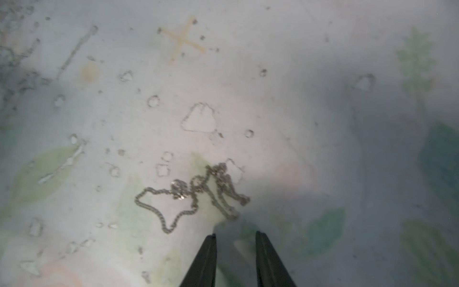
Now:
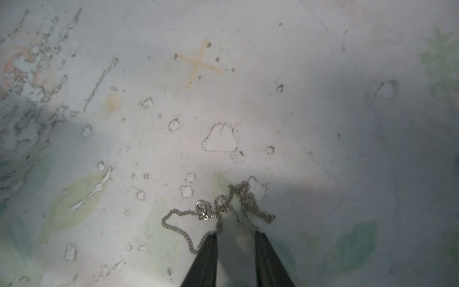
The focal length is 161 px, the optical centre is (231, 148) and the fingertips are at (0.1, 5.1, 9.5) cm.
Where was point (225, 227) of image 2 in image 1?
[200, 208]
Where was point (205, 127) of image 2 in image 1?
[185, 106]
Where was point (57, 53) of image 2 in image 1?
[30, 14]
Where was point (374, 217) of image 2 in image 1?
[342, 204]
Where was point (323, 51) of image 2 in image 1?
[307, 40]
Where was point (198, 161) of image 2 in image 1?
[176, 140]
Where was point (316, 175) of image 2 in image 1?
[291, 161]
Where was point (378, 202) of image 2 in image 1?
[348, 190]
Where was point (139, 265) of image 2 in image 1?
[109, 242]
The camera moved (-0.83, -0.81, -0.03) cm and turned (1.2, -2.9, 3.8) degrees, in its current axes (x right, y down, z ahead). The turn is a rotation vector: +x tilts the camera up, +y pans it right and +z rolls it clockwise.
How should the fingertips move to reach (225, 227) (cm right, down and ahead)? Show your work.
Match in image 1: (200, 208)
Lens distortion: small, but non-square pixels can throw off triangulation
Depth by eye ~ 9.9 cm
Right of the camera ~ -0.4 cm
Down from the camera ~ 4.5 cm
From the fingertips = (right, down, depth) - fingertips = (-0.4, 4.5, 9.9) - (0.1, 5.1, 9.5) = (-0.5, -0.6, 0.4) cm
Between the fingers? maybe
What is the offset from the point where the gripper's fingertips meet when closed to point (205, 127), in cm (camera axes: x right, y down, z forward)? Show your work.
Match in image 1: (185, 106)
Lens distortion: small
With the camera's turn undone = (185, 106) rotated by (-1.2, 2.9, -3.8) degrees = (191, 113)
Disparity in x = 191 - 205 = -14 px
Pixels from centre = 191 - 231 = -40 px
Depth = (focal length * move right - pixels from centre * move ahead) / disparity = (161 * (-0.83) - (-40) * (-0.03)) / (-14) = (-133.63 - 1.2) / (-14) = -134.83 / (-14) = 9.6 cm
Right of the camera = (x - centre x) * depth / focal length = (205 - 231) * 9.6 / 161 = -1.6 cm
Down from the camera = (y - centre y) * depth / focal length = (127 - 148) * 9.6 / 161 = -1.3 cm
From the fingertips = (right, down, depth) - fingertips = (-1.6, -1.3, 9.6) - (0.1, 5.1, 9.5) = (-1.7, -6.4, 0.1) cm
Between the fingers? no
